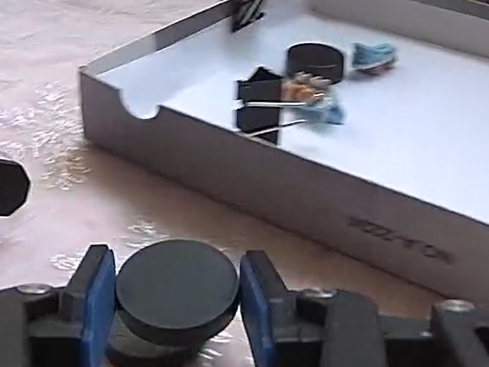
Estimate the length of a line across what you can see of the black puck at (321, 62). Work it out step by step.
Real size: about 3.1 cm
Endpoints: (287, 57), (344, 66)
Size in pixels = sqrt((344 - 287)^2 + (66 - 57)^2) = 58 px
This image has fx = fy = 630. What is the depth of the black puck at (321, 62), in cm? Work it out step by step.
Distance from the camera = focal length * real size / size in pixels = 630 * 3.1 / 58 = 33.7 cm
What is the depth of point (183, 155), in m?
0.239
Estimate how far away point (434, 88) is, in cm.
32.3
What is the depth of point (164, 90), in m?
0.304
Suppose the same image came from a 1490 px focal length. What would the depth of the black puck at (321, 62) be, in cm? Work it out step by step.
Distance from the camera = focal length * real size / size in pixels = 1490 * 3.1 / 58 = 79.6 cm
